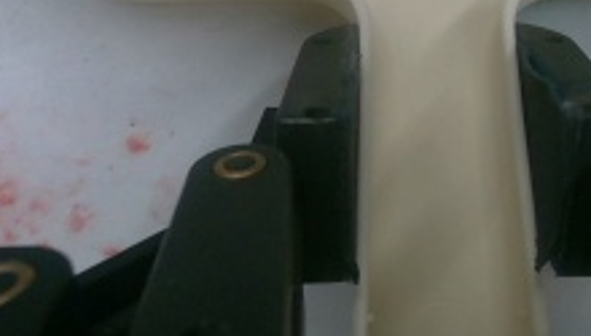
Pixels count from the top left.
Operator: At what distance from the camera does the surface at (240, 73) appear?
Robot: 0.123 meters
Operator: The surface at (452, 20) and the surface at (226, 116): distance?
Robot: 0.049 meters
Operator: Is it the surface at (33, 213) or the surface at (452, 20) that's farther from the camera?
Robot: The surface at (33, 213)
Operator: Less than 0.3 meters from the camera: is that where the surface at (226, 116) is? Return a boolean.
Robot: True
